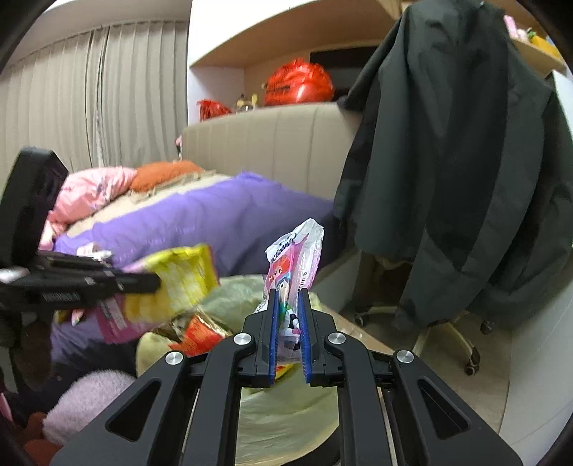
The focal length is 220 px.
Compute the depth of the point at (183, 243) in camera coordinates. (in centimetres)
roughly 47.0 cm
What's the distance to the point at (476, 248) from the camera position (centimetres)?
roughly 26.1 cm
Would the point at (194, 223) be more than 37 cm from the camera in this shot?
yep
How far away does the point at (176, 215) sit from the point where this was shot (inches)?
roughly 24.9 in
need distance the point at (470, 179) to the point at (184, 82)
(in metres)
roughly 2.695 m
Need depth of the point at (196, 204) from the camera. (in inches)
roughly 27.5 in
